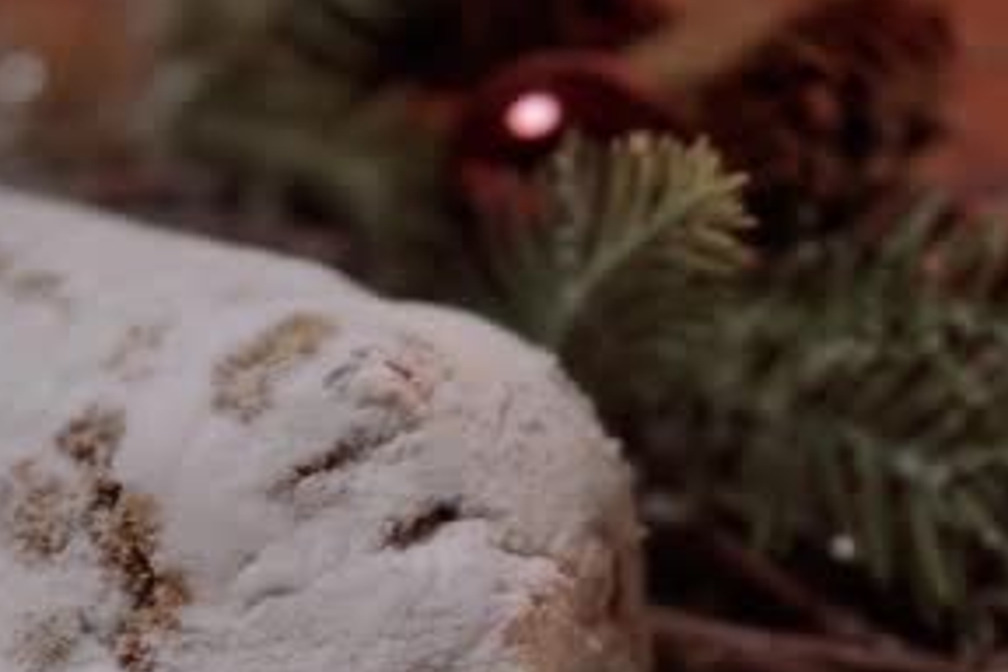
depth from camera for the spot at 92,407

0.383m

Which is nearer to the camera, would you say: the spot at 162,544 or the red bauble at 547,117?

the spot at 162,544

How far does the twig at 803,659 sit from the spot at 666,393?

0.041m

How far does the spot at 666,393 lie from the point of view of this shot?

0.451m

